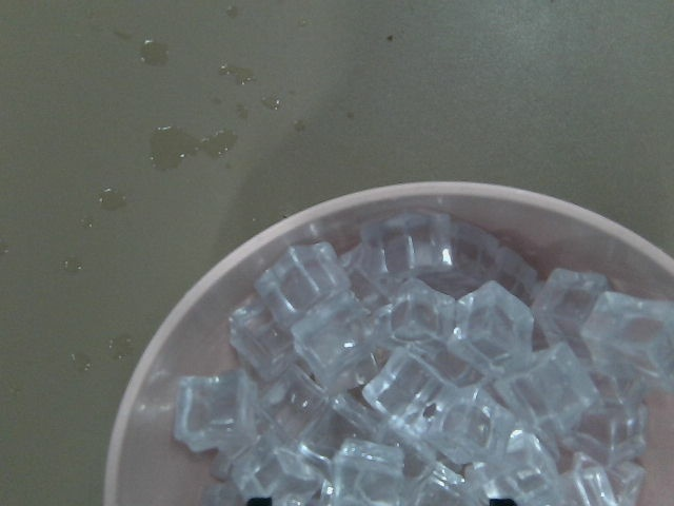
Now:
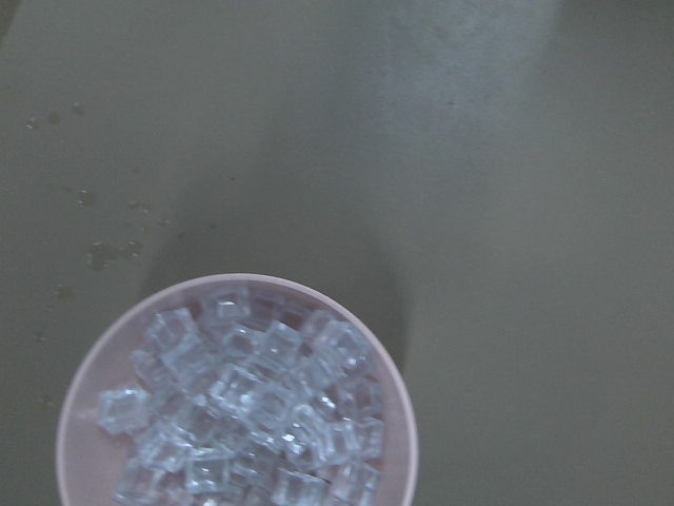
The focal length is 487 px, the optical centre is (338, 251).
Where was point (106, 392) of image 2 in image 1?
[188, 378]
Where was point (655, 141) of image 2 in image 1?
out of view
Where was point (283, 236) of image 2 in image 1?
[467, 139]
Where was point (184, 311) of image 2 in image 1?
[327, 248]
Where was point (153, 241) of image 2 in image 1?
[254, 131]
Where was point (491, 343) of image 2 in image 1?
out of view
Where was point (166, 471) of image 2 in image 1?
out of view
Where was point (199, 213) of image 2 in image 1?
[331, 90]
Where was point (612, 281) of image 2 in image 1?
out of view
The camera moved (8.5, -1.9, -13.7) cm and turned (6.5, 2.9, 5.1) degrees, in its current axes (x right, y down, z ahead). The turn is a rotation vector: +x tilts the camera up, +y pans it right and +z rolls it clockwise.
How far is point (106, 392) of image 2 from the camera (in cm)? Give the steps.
Match in image 1: (188, 378)
Lens distortion: small
Without the rotation = (188, 378) rotated by (-6.5, -2.9, -5.1) degrees = (169, 457)
Parallax in y = 457 − 392 = 65 px
Pixels from centre = 457 − 251 = 206 px
Depth = (focal length × move down − pixels from centre × move ahead) ÷ parallax = (487 × (-1.9) − 206 × (-13.7)) ÷ 65 = (-925.3 − (-2822.2)) ÷ 65 = 1896.9 ÷ 65 = 29.2 cm
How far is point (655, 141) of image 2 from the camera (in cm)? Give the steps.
Match in image 1: out of view, so can't triangulate
Depth ≈ 36.2 cm
